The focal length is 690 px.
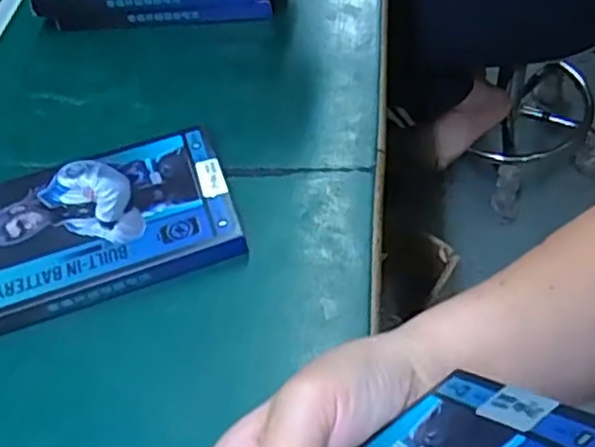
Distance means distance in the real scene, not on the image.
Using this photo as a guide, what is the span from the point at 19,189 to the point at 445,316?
26.9cm

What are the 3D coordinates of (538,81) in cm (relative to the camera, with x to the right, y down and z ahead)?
(49.0, -28.7, 134.8)

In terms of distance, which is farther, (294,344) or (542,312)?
(294,344)

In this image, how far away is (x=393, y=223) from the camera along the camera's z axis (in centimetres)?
120.4

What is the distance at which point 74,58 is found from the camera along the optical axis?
0.526m

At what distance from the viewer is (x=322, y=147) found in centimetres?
44.7

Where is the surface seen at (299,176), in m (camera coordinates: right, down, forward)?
(0.002, -0.030, 0.432)

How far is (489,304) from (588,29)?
30.44 inches

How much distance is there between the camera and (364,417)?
251 millimetres

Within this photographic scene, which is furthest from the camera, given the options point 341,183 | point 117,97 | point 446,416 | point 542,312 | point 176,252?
point 117,97

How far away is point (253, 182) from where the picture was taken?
16.97 inches

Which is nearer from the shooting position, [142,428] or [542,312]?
[542,312]

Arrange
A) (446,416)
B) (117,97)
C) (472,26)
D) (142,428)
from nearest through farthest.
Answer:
(446,416), (142,428), (117,97), (472,26)

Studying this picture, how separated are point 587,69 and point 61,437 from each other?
1126 mm

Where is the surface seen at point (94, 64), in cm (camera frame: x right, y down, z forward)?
(-14.9, -11.8, 51.7)

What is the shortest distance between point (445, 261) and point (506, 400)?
0.628 meters

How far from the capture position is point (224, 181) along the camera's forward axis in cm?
41.5

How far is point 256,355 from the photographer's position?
36.3cm

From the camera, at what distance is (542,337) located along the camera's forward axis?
0.959 feet

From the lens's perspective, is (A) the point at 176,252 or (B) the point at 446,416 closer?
(B) the point at 446,416

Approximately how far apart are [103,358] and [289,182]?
0.480 ft

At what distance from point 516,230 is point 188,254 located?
3.257ft

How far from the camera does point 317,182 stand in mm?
428
